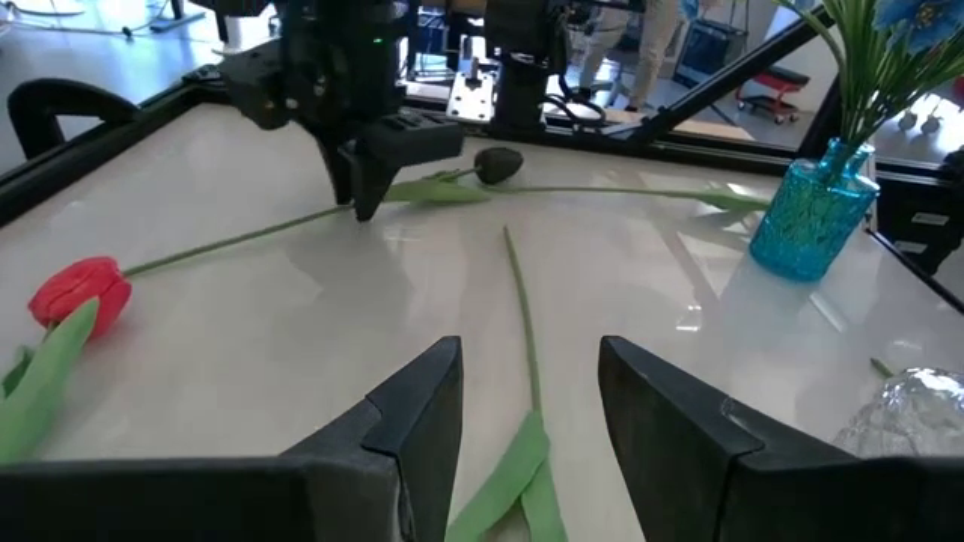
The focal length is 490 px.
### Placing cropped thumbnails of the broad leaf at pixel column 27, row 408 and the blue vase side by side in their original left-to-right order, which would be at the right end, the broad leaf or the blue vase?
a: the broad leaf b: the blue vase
b

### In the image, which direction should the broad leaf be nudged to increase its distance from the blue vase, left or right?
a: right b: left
b

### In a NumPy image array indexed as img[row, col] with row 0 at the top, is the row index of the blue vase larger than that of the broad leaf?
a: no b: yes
a

